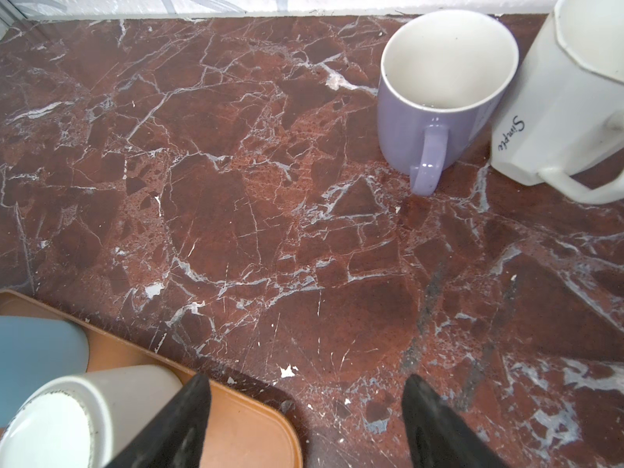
Taking horizontal pixel position as a number rising toward the right, does the white mug seen at (596, 90) score lower than the lilac mug seen at (448, 65)?
No
Would tapping the white mug seen at (596, 90) from the right move it closer to the middle of the image?
Yes
After a horizontal flip (left swapped with right), which half of the image would the lilac mug seen at (448, 65) be in, right or left?
Left
